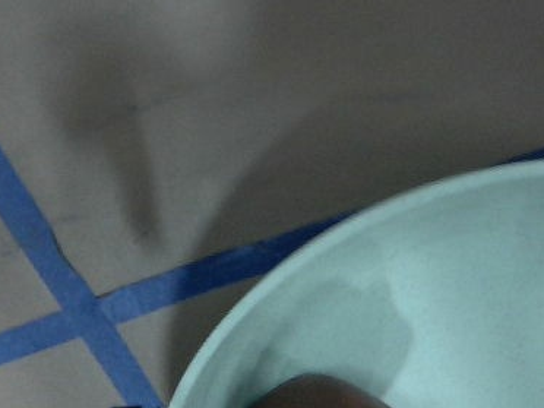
<question>Work out how far the spot at pixel (x=84, y=9) is from the camera's viewpoint.</question>
<answer>14.7 cm</answer>
<question>Work out how far the spot at pixel (x=285, y=378) is from the camera's viewpoint.</question>
<answer>19.1 cm</answer>
<question>Work out how far the spot at pixel (x=108, y=154) is from the camera's viewpoint.</question>
<answer>16.4 cm</answer>
<question>Work out how far the spot at pixel (x=97, y=62) is from the camera's viewpoint.</question>
<answer>15.3 cm</answer>
<question>Work out how far the spot at pixel (x=502, y=132) is from the camera's viewpoint.</question>
<answer>16.2 cm</answer>
<question>Work out how far the spot at pixel (x=27, y=259) is from the camera's viewpoint.</question>
<answer>17.8 cm</answer>
<question>what is distance of the spot at pixel (x=221, y=404) to the camera</question>
<answer>18.6 cm</answer>
